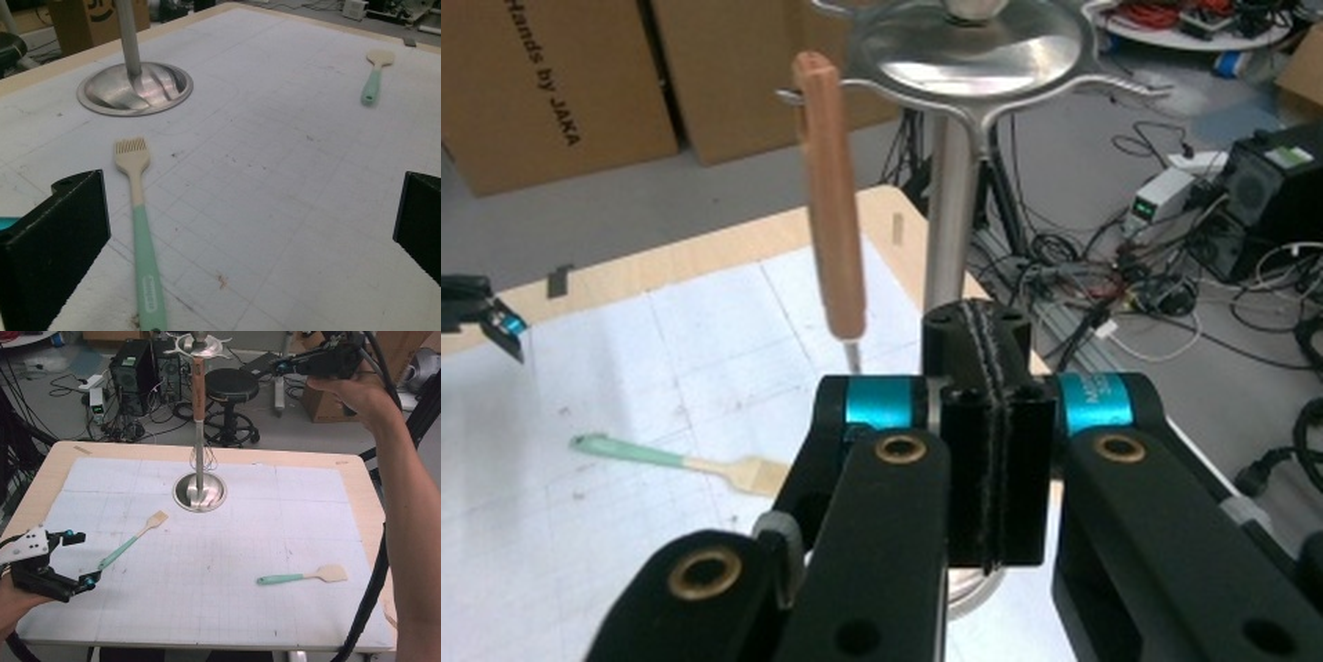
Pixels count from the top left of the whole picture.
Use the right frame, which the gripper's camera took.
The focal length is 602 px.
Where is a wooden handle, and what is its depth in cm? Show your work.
Position in the image: (828, 208)
Edges: (809, 199), (856, 193)
Apparent span = sqrt((856 - 809)**2 + (199 - 193)**2) = 47 px
Real span ~ 1.6 cm
Depth = focal length * real span / apparent span = 602 * 1.6 / 47 = 20.5 cm
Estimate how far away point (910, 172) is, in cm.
154.8
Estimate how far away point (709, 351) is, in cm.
61.1
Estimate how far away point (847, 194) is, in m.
0.210
